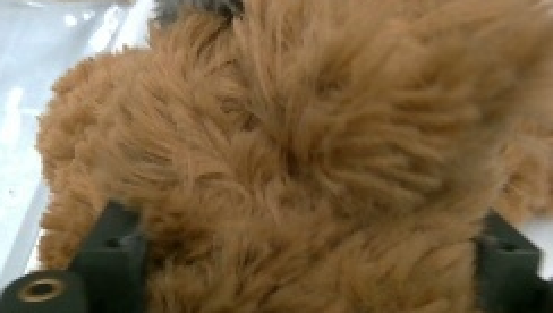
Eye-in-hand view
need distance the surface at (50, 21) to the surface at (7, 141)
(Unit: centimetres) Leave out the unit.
7.6
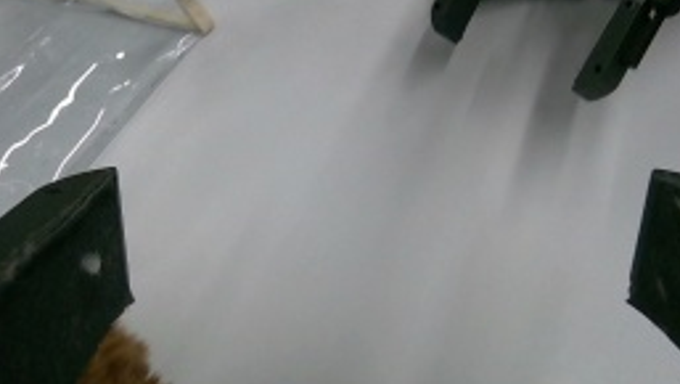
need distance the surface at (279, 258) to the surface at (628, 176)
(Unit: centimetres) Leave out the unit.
16.5
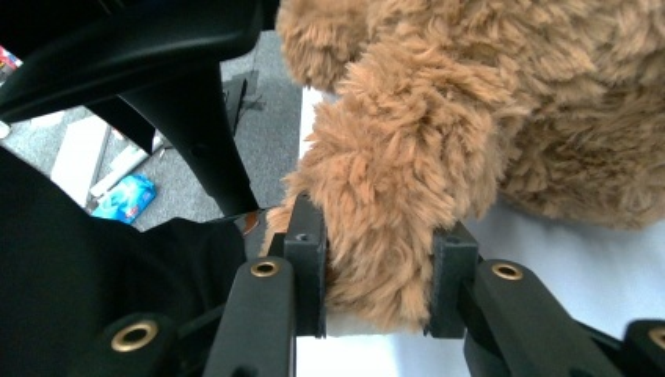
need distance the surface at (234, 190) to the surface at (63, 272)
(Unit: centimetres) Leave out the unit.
24.0
